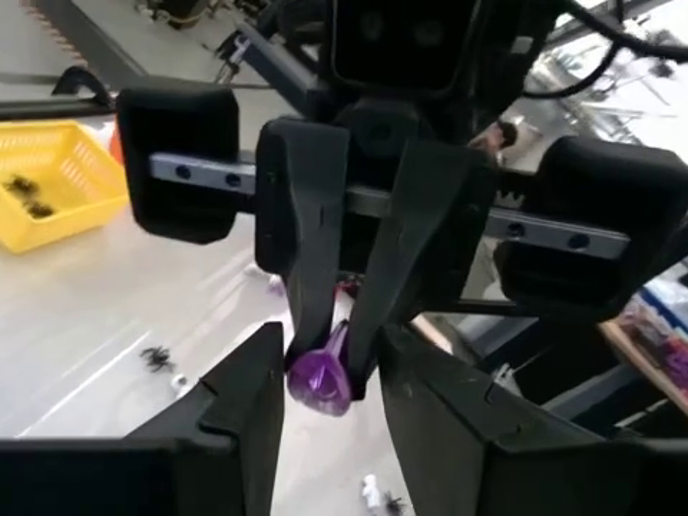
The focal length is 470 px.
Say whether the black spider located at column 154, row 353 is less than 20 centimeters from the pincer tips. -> No
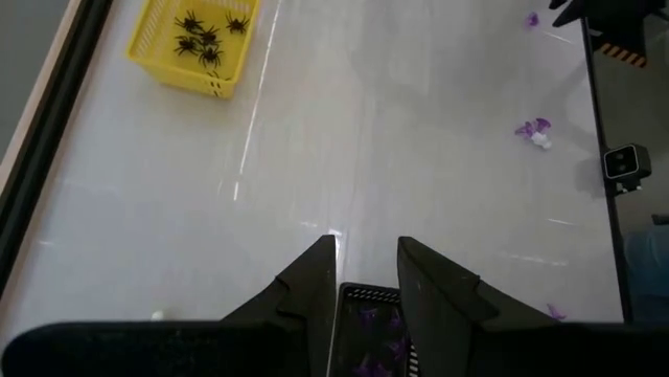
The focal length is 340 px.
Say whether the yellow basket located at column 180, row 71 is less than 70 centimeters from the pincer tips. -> Yes
